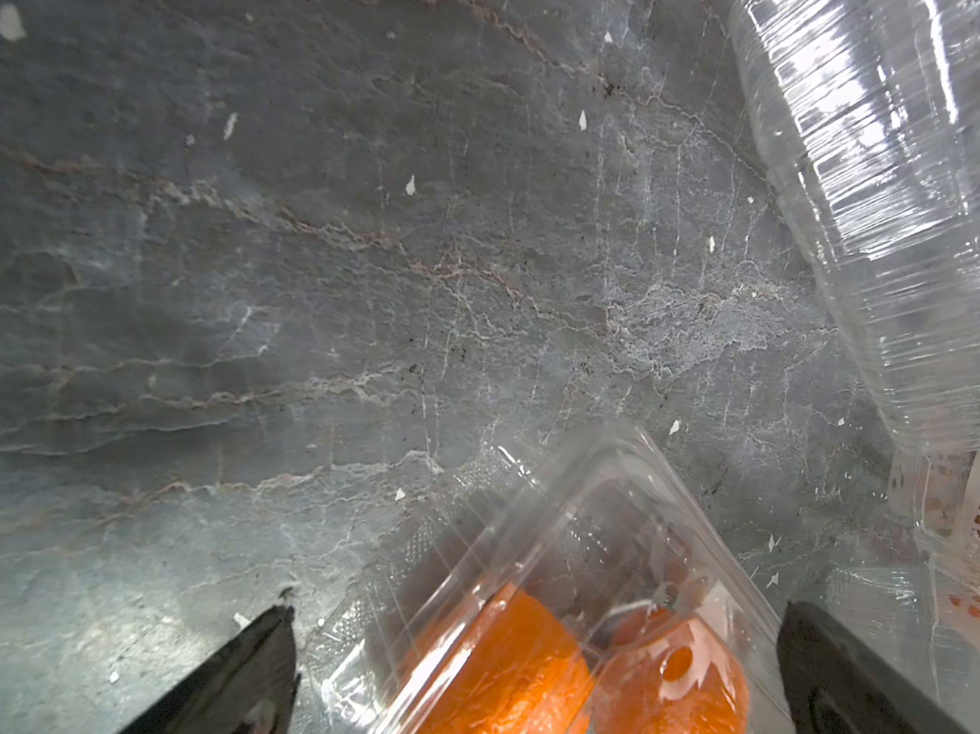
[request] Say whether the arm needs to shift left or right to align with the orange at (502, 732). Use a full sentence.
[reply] From the hand's current position, the orange at (502, 732) is to the left.
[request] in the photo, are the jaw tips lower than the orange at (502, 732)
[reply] No.
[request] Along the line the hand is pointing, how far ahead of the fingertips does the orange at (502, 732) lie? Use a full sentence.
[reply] The forward distance from the fingertips along the approach axis to the orange at (502, 732) is 1.3 cm.
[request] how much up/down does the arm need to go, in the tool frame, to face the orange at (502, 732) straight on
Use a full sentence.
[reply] Looking through the wrist camera, the vertical separation between the gripper's forward line and the orange at (502, 732) is 5.3 cm down.
